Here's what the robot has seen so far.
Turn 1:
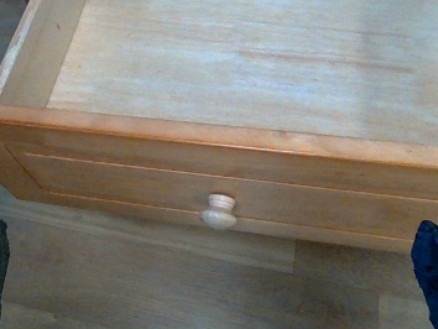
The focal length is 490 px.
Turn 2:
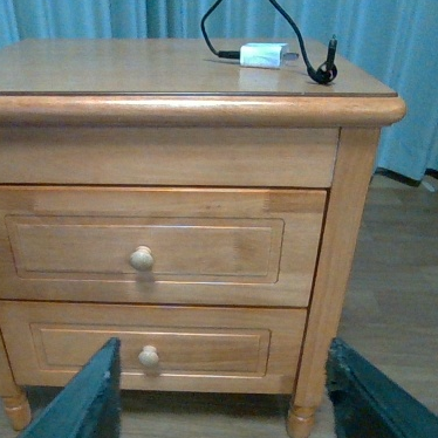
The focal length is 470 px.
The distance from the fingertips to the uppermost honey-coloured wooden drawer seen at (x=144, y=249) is 0.401 meters.
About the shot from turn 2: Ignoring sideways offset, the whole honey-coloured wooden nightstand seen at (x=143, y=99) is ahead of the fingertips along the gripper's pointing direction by 0.353 meters.
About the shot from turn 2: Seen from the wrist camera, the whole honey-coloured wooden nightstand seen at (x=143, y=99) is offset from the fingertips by 0.040 meters left.
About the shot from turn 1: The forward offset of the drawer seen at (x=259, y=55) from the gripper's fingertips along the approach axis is 0.317 meters.
